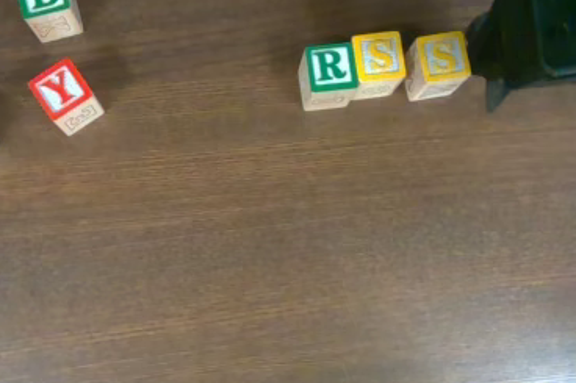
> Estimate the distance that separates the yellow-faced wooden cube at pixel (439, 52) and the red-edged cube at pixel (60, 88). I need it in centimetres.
23.4 cm.
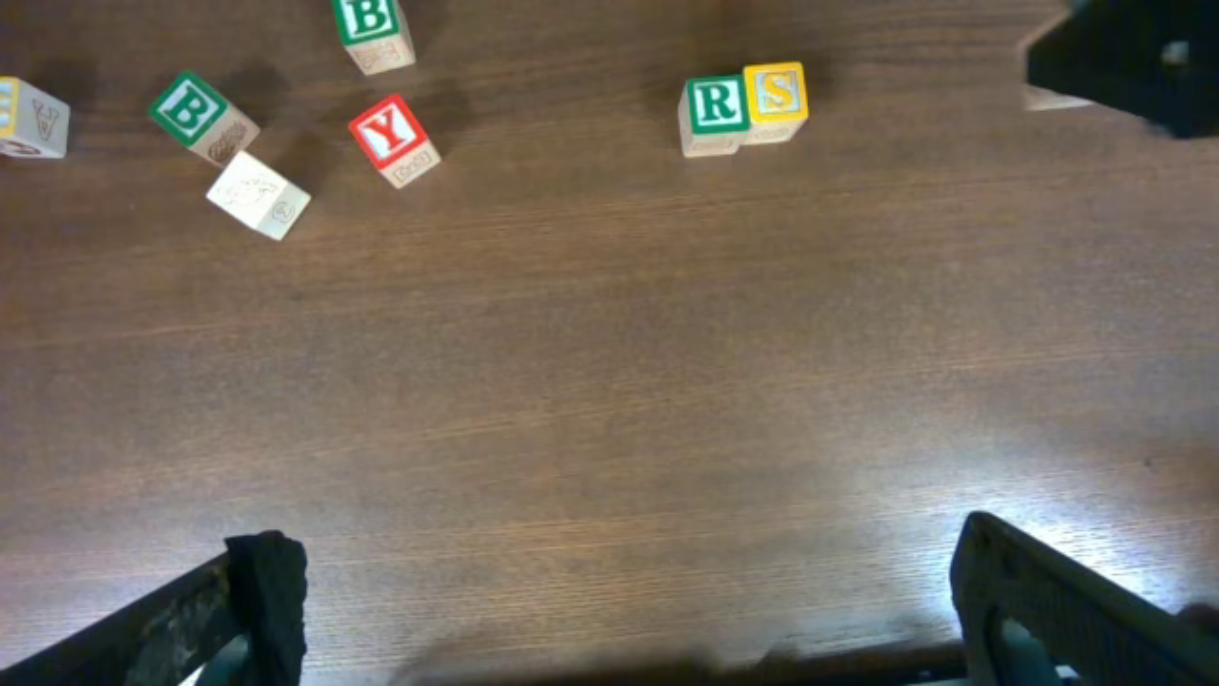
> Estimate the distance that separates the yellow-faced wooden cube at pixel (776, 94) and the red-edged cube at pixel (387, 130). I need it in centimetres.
19.7 cm.
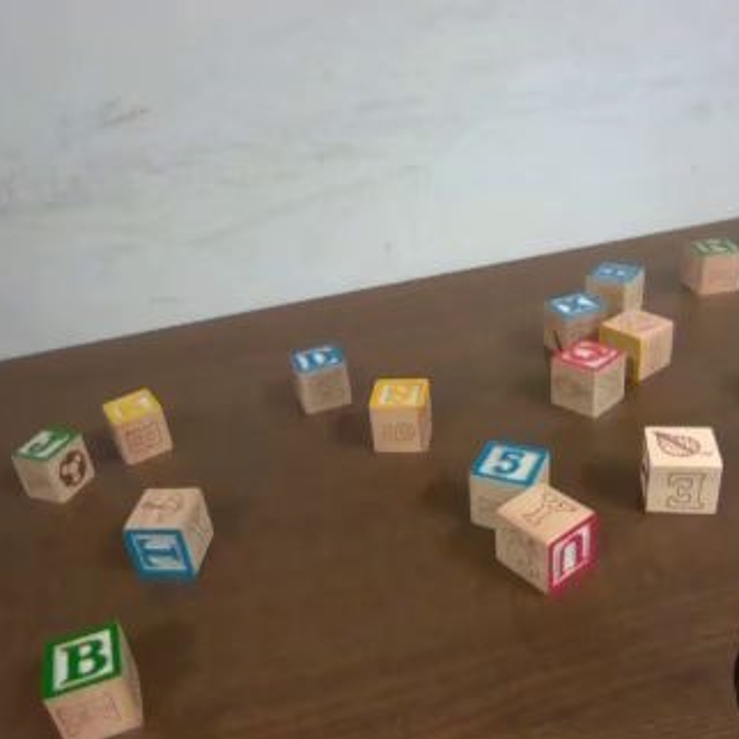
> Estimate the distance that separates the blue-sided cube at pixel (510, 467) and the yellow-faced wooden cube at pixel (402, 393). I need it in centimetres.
8.9 cm.
